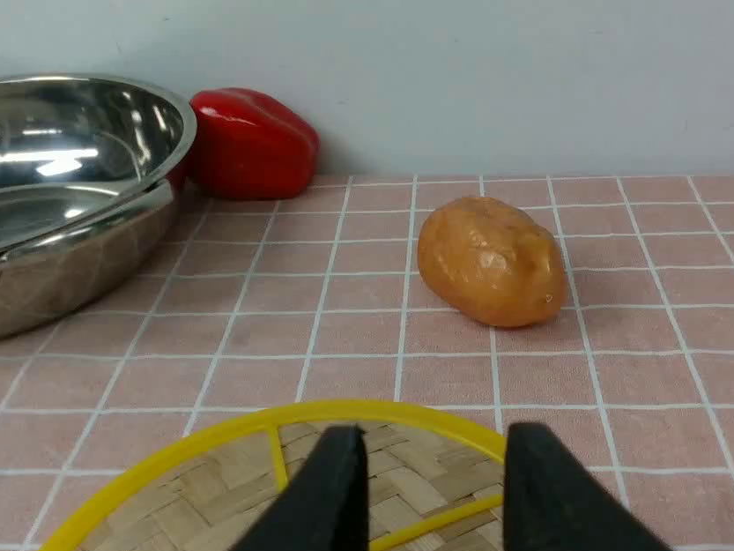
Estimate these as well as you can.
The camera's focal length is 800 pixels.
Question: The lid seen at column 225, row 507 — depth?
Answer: 285 mm

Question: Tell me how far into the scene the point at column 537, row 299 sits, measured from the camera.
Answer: 364 mm

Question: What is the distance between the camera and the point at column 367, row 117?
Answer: 585 mm

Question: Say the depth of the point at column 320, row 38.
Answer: 555 mm

